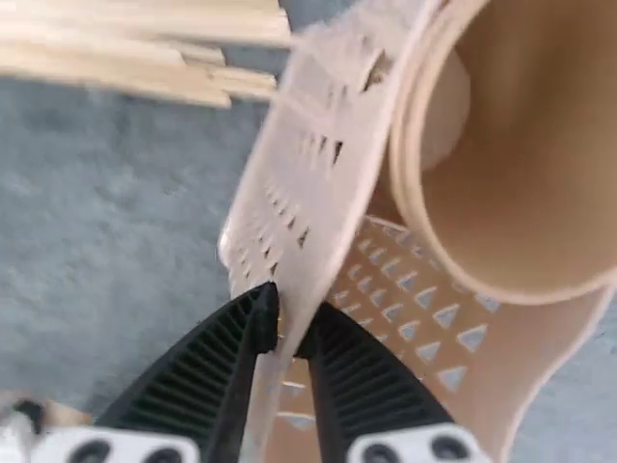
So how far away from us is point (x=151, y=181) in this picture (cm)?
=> 24.0 cm
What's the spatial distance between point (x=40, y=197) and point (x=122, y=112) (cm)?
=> 6.4 cm
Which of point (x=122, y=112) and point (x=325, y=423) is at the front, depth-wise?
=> point (x=325, y=423)
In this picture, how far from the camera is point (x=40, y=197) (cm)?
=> 23.5 cm
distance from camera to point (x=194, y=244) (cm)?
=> 25.3 cm
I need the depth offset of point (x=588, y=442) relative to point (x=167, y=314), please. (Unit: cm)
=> 7.9 cm
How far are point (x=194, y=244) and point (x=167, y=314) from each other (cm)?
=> 4.7 cm
